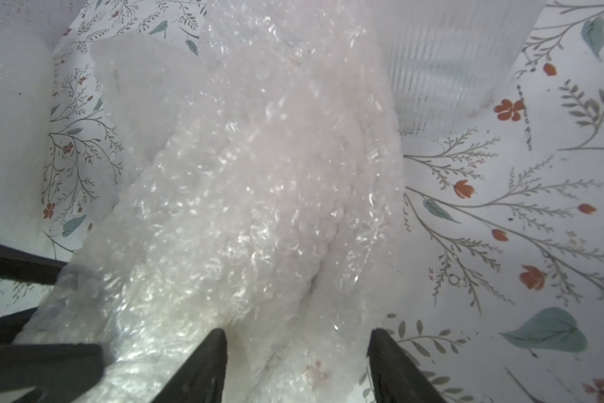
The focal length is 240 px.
Is the bubble wrap sheet at column 245, row 238 at a distance of less than 7 cm from the tips of the gripper fingers? yes
